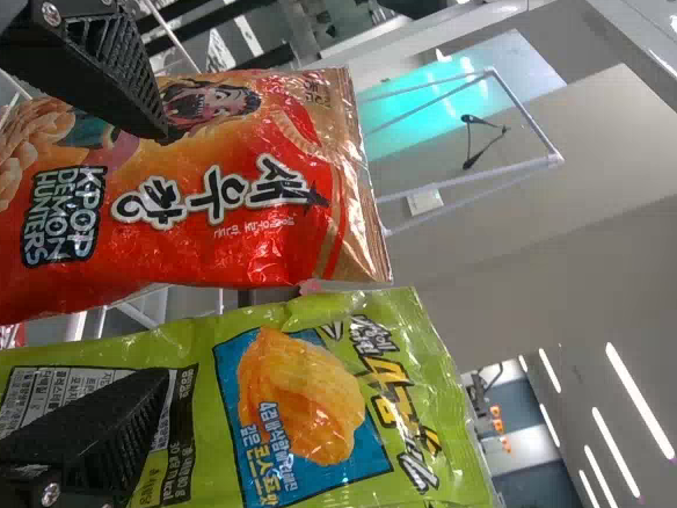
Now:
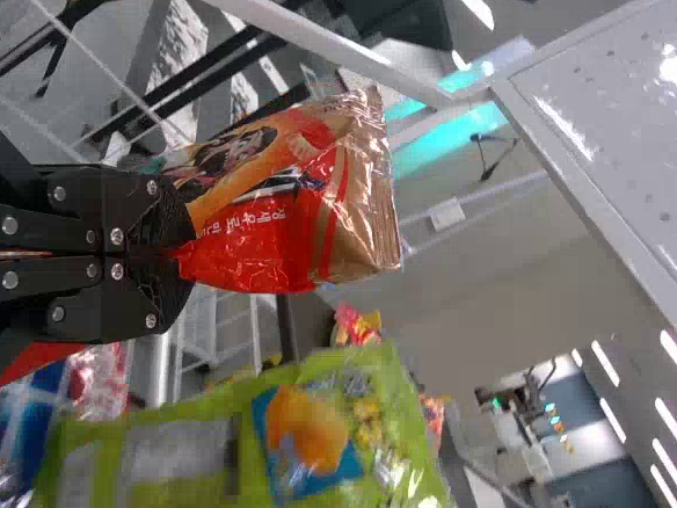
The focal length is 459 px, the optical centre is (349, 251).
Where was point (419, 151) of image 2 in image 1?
[402, 132]
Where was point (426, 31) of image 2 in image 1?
[423, 6]
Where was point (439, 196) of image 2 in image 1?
[420, 182]
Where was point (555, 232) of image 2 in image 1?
[535, 228]
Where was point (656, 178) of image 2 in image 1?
out of view
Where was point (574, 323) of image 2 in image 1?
[540, 323]
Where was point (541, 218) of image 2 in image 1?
[522, 213]
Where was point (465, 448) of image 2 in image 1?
hidden
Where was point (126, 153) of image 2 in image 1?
hidden
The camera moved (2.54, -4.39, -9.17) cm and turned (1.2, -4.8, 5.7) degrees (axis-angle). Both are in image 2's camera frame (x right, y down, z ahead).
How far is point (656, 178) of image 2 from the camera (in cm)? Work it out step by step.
In image 1: out of view, so can't triangulate
Depth: about 26.3 cm
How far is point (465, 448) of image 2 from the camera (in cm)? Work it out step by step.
In image 1: hidden, so can't triangulate
Depth: about 565.7 cm
